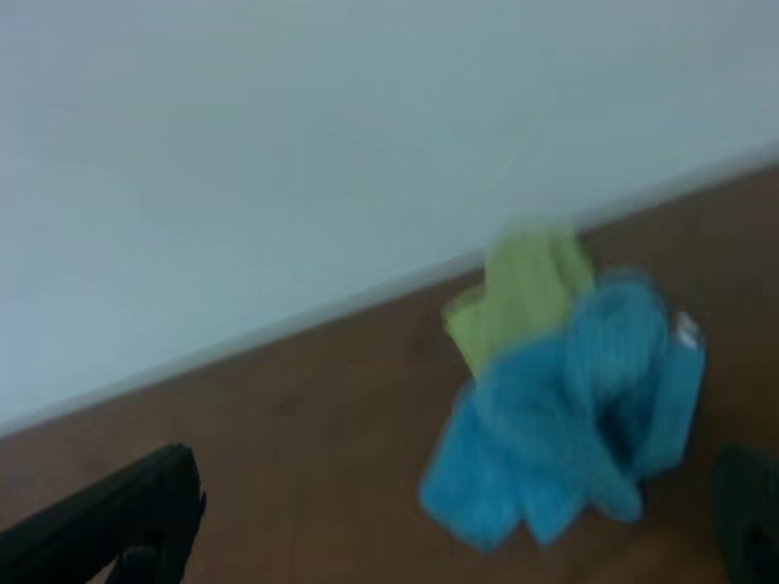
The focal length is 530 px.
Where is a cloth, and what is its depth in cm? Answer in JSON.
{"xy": [568, 427], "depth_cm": 33.1}
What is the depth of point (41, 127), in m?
0.426
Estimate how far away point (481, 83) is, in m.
0.461
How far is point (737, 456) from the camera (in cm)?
8.7
